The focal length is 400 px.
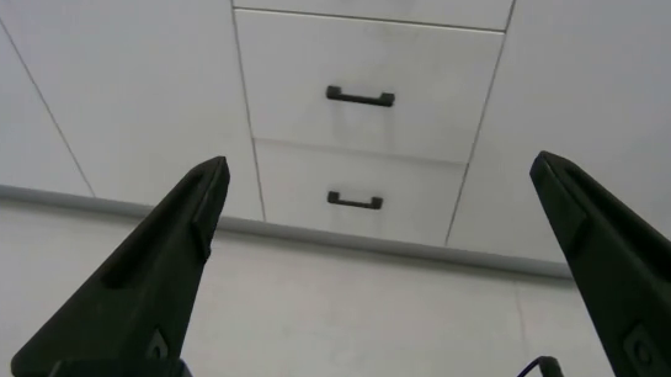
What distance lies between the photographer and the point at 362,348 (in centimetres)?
75.0

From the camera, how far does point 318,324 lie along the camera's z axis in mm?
785

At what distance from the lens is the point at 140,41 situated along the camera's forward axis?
63.9 cm

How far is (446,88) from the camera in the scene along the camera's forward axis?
0.585 meters

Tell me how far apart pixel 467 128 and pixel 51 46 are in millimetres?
689

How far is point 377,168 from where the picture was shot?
70.0 centimetres

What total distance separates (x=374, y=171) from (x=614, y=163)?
0.385m

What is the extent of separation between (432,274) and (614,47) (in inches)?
21.11

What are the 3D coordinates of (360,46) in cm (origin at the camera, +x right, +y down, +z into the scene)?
(3.6, -20.2, 57.2)

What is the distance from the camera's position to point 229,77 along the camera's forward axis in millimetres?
646

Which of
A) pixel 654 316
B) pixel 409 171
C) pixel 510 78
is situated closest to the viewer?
pixel 654 316

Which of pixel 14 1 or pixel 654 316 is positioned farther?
pixel 14 1

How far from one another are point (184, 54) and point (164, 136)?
0.177 metres

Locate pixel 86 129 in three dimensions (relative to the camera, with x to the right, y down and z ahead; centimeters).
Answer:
(-46.9, -11.0, 78.1)

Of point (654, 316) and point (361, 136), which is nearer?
point (654, 316)

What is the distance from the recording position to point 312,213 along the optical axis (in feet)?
2.630

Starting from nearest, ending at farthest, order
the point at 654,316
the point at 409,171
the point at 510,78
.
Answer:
the point at 654,316 → the point at 510,78 → the point at 409,171

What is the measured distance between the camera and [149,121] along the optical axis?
73.5 centimetres

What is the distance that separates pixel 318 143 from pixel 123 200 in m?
0.481

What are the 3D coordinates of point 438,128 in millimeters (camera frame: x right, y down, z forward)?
(164, -94, 630)

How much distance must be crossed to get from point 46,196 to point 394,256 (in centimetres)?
85.1

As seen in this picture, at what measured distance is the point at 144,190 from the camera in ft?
2.811
